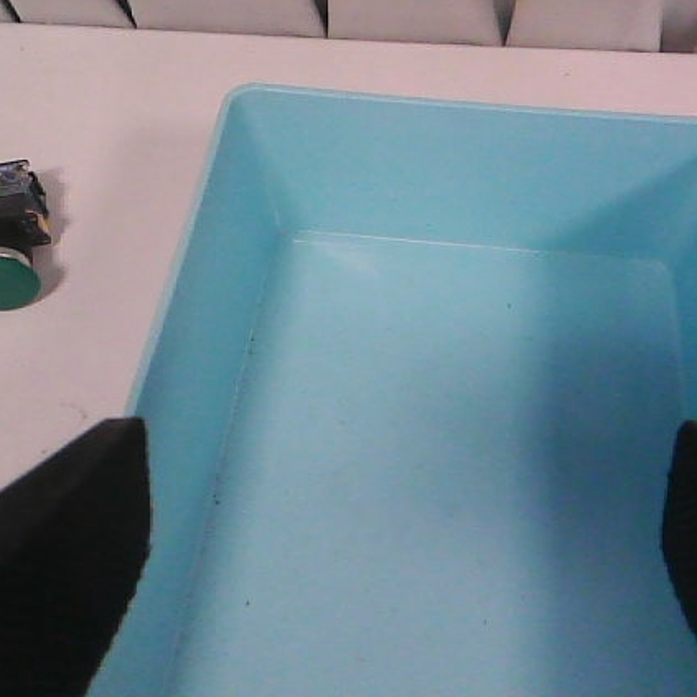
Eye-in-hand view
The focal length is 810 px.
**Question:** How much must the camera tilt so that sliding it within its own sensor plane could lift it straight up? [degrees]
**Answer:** 62°

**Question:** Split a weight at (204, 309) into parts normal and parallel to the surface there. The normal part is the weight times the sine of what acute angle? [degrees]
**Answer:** 4°

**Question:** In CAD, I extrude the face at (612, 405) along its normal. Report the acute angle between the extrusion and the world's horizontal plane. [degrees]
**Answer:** 90°

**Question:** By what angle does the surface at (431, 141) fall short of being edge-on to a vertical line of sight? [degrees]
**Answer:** 3°

